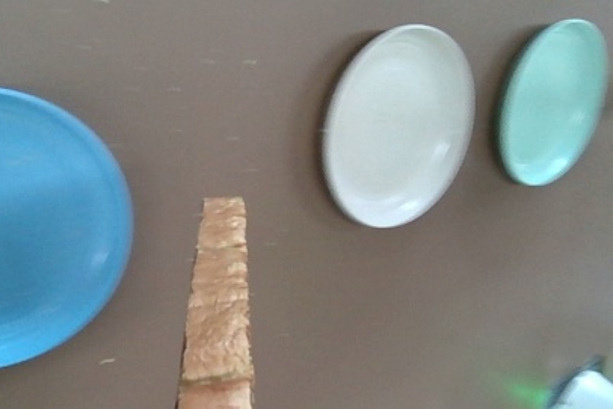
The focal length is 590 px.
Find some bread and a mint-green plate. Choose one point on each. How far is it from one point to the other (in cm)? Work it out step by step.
Bread: at (213, 403), depth ≈ 14.0 cm
Mint-green plate: at (553, 101), depth ≈ 73.2 cm
Offset across the image ≈ 46.0 cm
Depth offset = 73.2 - 14.0 = 59.2 cm
Straight-line distance = sqrt(offset across the image^2 + depth offset^2) = sqrt(46.0^2 + 59.2^2) = 75.0 cm
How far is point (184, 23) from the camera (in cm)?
43.9
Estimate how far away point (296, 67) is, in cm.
50.8
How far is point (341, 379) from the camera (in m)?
0.70
